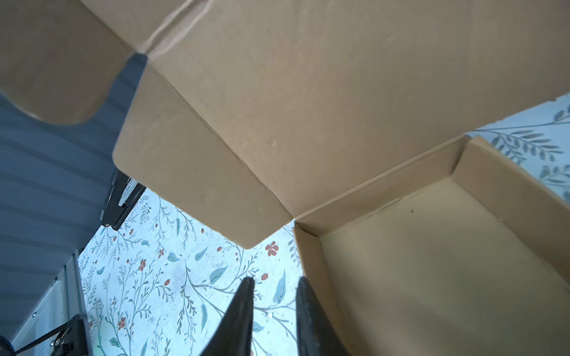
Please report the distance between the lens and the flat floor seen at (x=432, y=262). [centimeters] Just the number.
16
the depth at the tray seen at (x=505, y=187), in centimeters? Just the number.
14
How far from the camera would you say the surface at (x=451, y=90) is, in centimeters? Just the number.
11
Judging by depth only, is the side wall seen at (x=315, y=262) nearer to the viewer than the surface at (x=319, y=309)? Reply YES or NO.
NO
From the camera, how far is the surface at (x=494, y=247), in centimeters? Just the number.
15
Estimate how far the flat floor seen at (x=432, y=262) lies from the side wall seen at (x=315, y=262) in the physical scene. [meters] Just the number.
0.09
